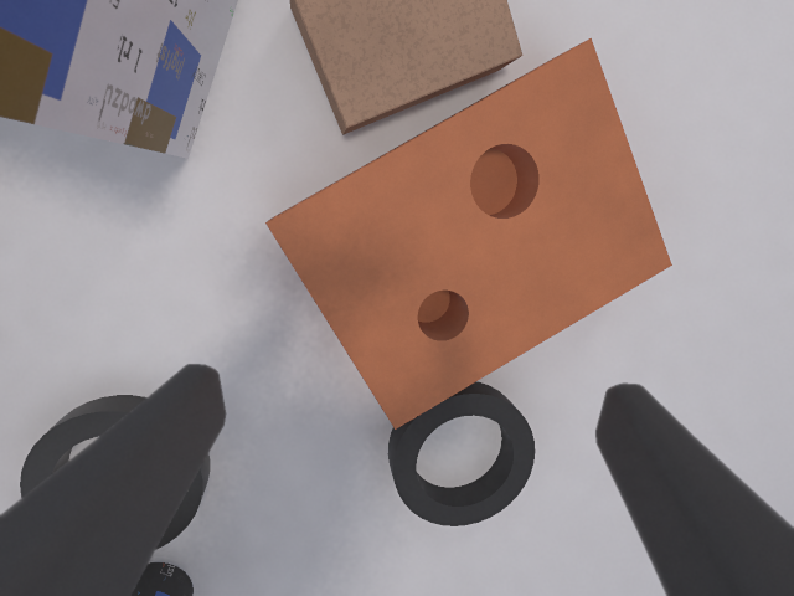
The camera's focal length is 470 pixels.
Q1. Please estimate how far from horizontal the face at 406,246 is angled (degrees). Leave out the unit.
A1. 0

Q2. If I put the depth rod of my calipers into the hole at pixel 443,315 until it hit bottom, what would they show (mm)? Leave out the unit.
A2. 43

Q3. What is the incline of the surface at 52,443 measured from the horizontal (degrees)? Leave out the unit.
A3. 0

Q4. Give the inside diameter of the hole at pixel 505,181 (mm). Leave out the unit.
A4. 44

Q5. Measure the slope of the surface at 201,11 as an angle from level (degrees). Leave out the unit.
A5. 90

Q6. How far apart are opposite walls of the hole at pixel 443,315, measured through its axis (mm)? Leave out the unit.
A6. 34

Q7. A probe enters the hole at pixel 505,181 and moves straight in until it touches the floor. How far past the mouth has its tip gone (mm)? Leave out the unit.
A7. 32

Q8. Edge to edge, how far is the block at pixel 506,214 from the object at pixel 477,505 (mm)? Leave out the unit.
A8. 11

